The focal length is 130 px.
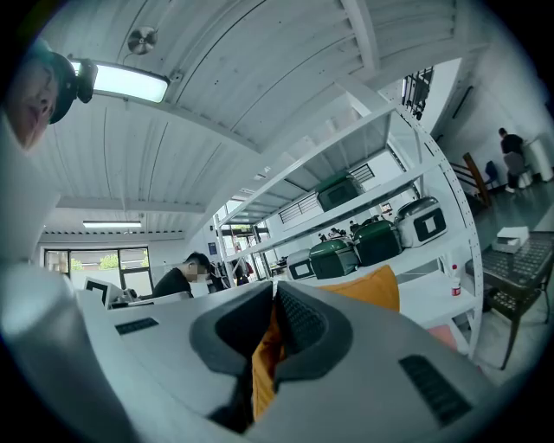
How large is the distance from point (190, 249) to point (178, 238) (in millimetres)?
586

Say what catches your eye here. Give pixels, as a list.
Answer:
- pillow (373, 290)

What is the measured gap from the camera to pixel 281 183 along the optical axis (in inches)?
43.43

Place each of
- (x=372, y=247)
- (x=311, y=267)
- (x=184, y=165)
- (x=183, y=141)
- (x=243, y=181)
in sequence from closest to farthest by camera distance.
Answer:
(x=372, y=247) < (x=311, y=267) < (x=183, y=141) < (x=184, y=165) < (x=243, y=181)

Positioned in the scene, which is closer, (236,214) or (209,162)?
(236,214)

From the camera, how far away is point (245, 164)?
2.02 meters

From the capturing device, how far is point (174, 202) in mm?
2406

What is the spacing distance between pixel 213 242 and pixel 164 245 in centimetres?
185.7

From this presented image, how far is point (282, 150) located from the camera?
1762 mm

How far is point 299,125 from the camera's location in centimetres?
140.7

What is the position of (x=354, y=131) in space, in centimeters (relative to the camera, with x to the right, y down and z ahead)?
(47.8, -55.3, 65.5)

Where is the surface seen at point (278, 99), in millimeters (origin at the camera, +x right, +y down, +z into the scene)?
(7, -1425, 1220)

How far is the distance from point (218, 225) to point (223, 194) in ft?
3.99

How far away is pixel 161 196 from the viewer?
2.04m

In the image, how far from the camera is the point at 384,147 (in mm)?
928

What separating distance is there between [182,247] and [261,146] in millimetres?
4301

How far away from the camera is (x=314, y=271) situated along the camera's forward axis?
0.96m

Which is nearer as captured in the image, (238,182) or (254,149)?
(254,149)
